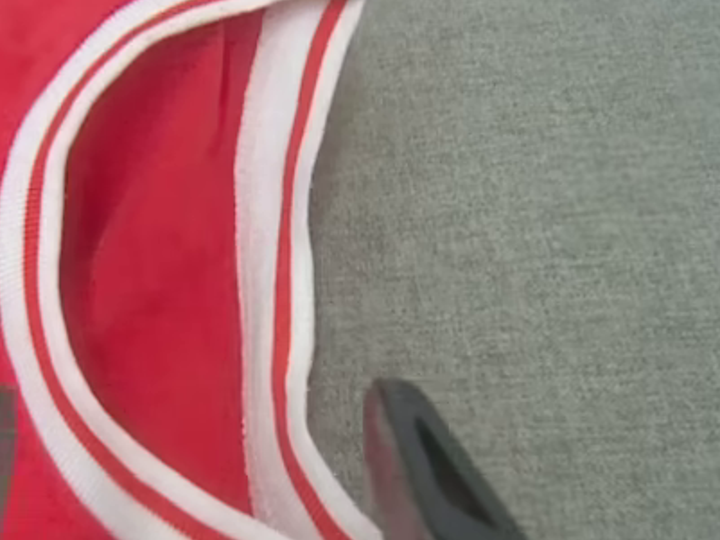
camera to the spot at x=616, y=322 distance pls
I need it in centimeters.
It's roughly 17.6 cm from the lens.
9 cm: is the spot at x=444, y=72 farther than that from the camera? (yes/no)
Yes.
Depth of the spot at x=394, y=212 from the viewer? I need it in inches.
Looks like 7.5 in.
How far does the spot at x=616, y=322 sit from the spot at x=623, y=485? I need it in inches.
Just about 1.3 in.
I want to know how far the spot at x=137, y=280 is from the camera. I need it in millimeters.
Its depth is about 168 mm.
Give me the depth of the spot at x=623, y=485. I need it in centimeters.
I'd say 15.7 cm.
